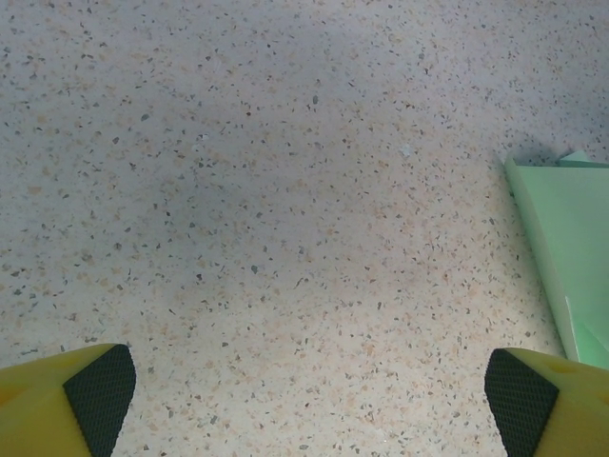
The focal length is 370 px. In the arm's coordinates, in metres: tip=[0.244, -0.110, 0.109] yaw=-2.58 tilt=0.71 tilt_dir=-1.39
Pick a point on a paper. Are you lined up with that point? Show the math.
Paper: at (561, 200)
Going straight down, the gripper lands at: (251, 329)
Gap right in the picture ≈ 0.215 m
Gap up in the picture ≈ 0.082 m
Picture right, in the arm's axes = (cos(yaw), sin(yaw)) = (cos(-2.58), sin(-2.58)) = (-0.846, -0.533)
Picture up, in the arm's axes = (-sin(yaw), cos(yaw)) = (0.533, -0.846)
Move = gap right × picture right + gap up × picture up = 0.215 × (-0.846, -0.533) + 0.082 × (0.533, -0.846) = (-0.138, -0.184) m
New position = tip + move = (0.244, -0.110) + (-0.138, -0.184) = (0.106, -0.294) m
Distance to move = √((-0.138)² + (-0.184)²) = 0.230 m
Lined up (within 0.02 m)? 0.230 ≥ 0.02, so no
